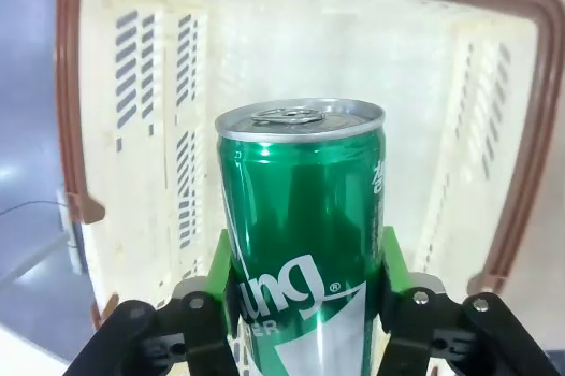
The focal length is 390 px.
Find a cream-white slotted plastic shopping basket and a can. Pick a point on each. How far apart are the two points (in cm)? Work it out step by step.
Cream-white slotted plastic shopping basket: at (174, 38), depth ≈ 30.2 cm
Can: at (301, 160), depth ≈ 10.0 cm
Offset across the image ≈ 13.3 cm
Depth offset = 30.2 - 10.0 = 20.2 cm
Total distance = √(offset across the image² + depth offset²) = √(13.3² + 20.2²) = 24.2 cm
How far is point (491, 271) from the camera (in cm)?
16.4
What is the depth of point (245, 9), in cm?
35.5
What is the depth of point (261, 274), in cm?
11.2
